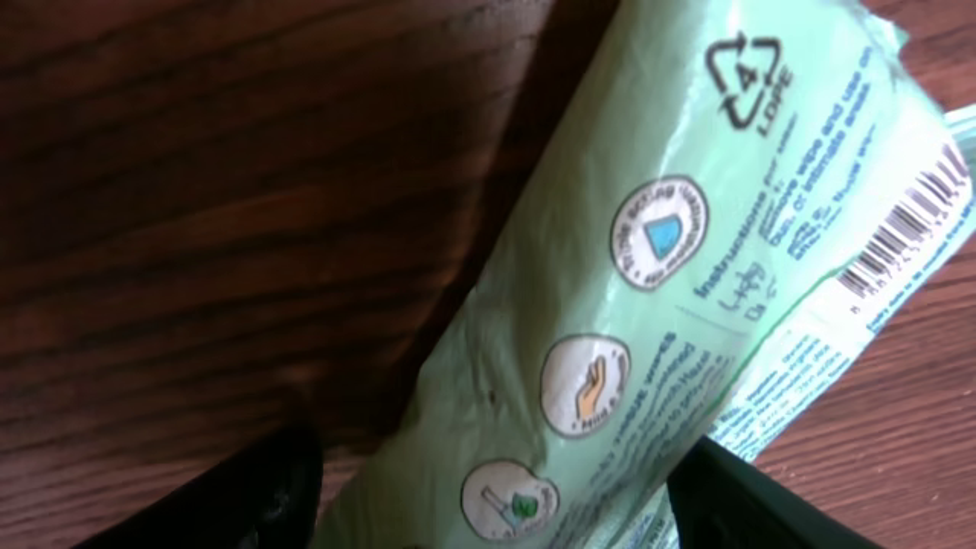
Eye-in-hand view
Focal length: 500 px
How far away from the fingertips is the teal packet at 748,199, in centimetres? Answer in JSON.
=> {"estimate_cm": 6.4}
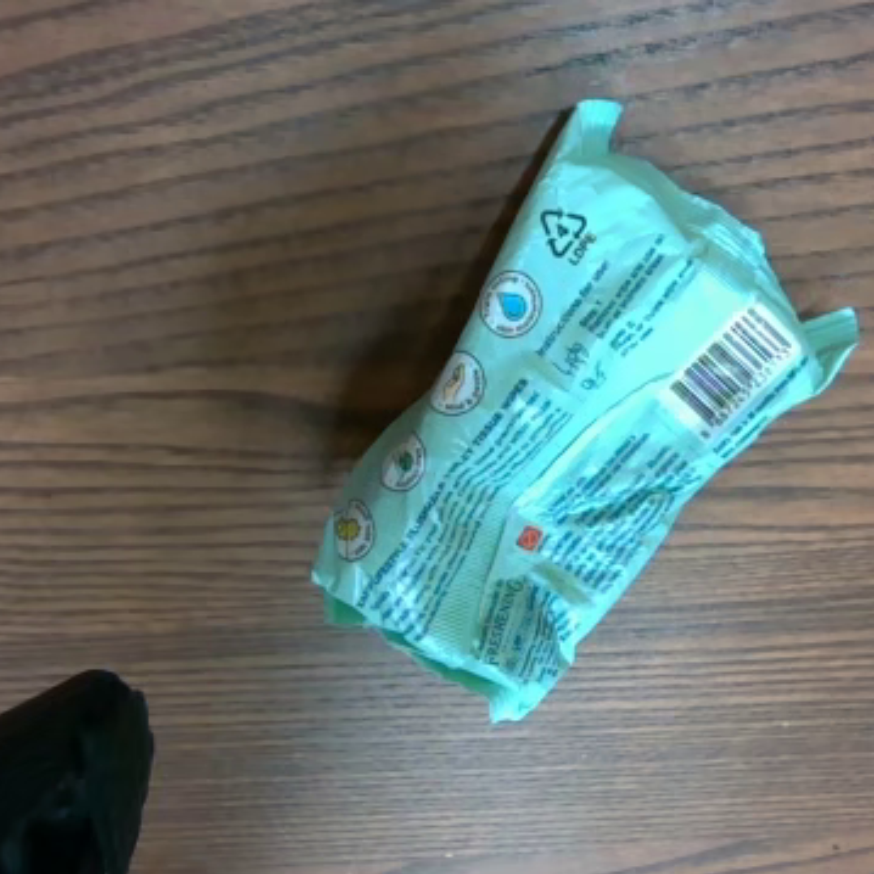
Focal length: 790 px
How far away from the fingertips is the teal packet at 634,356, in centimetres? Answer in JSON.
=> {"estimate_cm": 8.7}
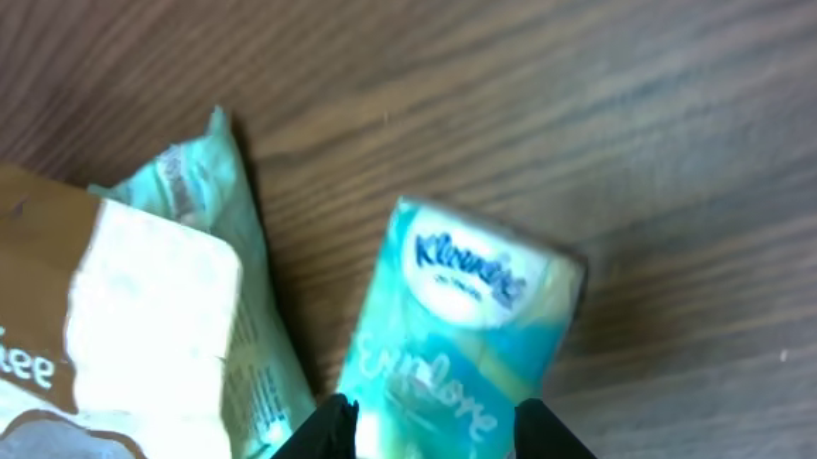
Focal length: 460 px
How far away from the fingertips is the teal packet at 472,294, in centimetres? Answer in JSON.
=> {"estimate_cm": 3.1}
